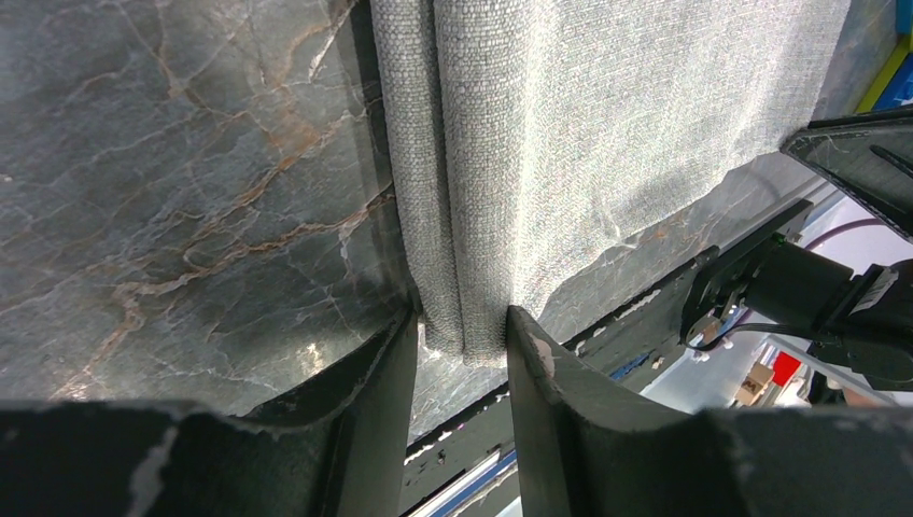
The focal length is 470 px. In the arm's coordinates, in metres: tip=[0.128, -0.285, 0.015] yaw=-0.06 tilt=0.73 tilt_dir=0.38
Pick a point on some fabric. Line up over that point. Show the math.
Fabric: at (581, 108)
Going straight down, the gripper lands at: (457, 318)
Error right in the picture ≈ 0.058 m
Error up in the picture ≈ 0.055 m
Picture right, in the arm's axes = (cos(yaw), sin(yaw)) = (cos(-0.06), sin(-0.06)) = (0.998, -0.060)
Picture up, in the arm's axes = (-sin(yaw), cos(yaw)) = (0.060, 0.998)
Move = error right × picture right + error up × picture up = 0.058 × (0.998, -0.060) + 0.055 × (0.060, 0.998) = (0.061, 0.051) m
Goal = tip + move = (0.128, -0.285) + (0.061, 0.051) = (0.189, -0.234) m
Distance to move = √(0.061² + 0.051²) = 0.080 m
Lined up before moving (within 0.02 m)? 0.080 ≥ 0.02, so no
